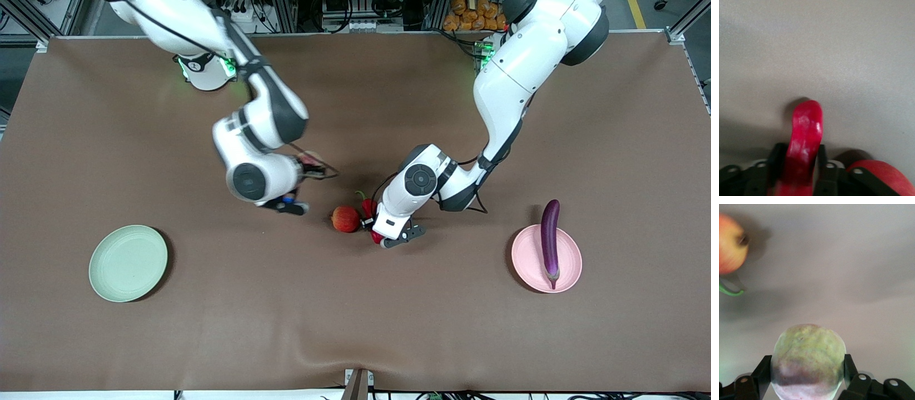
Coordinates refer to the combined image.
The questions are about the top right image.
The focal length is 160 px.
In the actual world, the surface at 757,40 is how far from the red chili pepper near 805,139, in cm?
Around 8.7 cm.

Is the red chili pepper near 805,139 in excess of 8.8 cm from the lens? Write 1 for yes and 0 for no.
1

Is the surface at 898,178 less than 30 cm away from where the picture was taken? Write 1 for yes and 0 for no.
1

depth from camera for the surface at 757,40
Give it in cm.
12.4 cm or so.

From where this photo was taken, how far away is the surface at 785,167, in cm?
Its depth is about 12.9 cm.

